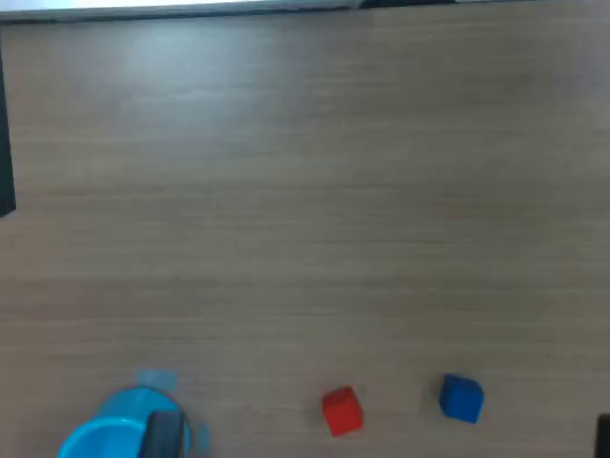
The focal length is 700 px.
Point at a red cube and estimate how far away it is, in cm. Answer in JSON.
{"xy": [342, 411], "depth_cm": 55.9}
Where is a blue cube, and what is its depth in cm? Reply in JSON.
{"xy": [463, 395], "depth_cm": 54.8}
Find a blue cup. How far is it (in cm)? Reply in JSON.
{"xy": [112, 440], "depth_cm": 60.0}
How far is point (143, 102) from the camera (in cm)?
56.3
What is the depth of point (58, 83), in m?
0.57
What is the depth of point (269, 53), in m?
0.55
